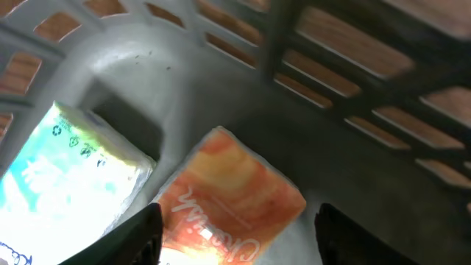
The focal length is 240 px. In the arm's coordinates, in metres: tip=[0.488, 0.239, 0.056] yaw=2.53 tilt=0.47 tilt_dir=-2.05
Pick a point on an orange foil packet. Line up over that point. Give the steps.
Orange foil packet: at (235, 195)
Going straight down, the gripper lands at: (235, 215)
Offset right in the picture: about -0.001 m
Offset up in the picture: about 0.008 m
Picture right, in the arm's axes = (cos(yaw), sin(yaw)) = (cos(2.53), sin(2.53)) = (-0.819, 0.574)
Picture up, in the arm's axes = (-sin(yaw), cos(yaw)) = (-0.574, -0.819)
Move = offset right * picture right + offset up * picture up = -0.001 * (-0.819, 0.574) + 0.008 * (-0.574, -0.819) = (-0.004, -0.007) m
Target = tip + move = (0.488, 0.239) + (-0.004, -0.007) = (0.484, 0.232) m
Distance to move = sqrt((-0.004)^2 + (-0.007)^2) = 0.008 m
Lined up already (within 0.02 m)? 0.008 < 0.02, so yes
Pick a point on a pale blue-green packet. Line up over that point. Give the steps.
Pale blue-green packet: at (70, 173)
Going straight down, the gripper lands at: (235, 215)
Offset right in the picture: about -0.073 m
Offset up in the picture: about 0.016 m
Picture right, in the arm's axes = (cos(yaw), sin(yaw)) = (cos(2.53), sin(2.53)) = (-0.819, 0.574)
Picture up, in the arm's axes = (-sin(yaw), cos(yaw)) = (-0.574, -0.819)
Move = offset right * picture right + offset up * picture up = -0.073 * (-0.819, 0.574) + 0.016 * (-0.574, -0.819) = (0.051, -0.055) m
Target = tip + move = (0.488, 0.239) + (0.051, -0.055) = (0.539, 0.184) m
Distance to move = sqrt(0.051^2 + (-0.055)^2) = 0.075 m
Lined up already (within 0.02 m)? 0.075 >= 0.02, so no
